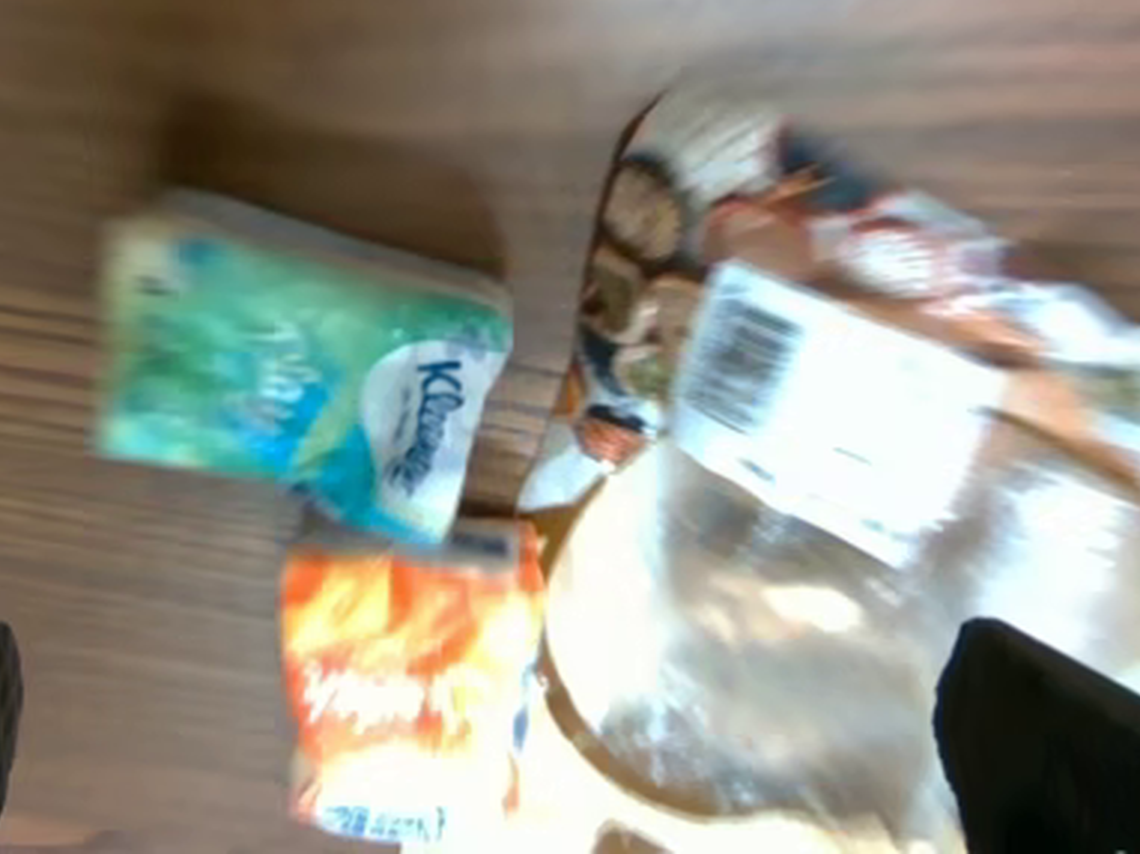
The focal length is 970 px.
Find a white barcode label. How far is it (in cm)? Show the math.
Pixel: (834, 410)
Edge pixels: (686, 347), (964, 477)
Apparent size = √((964 - 686)² + (477 - 347)²) = 307 px
Actual size ≈ 5.3 cm
Distance = focal length × actual size / apparent size = 970 × 5.3 / 307 = 16.7 cm
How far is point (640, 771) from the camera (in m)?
0.229
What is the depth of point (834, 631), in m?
0.189
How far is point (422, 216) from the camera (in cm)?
19.8
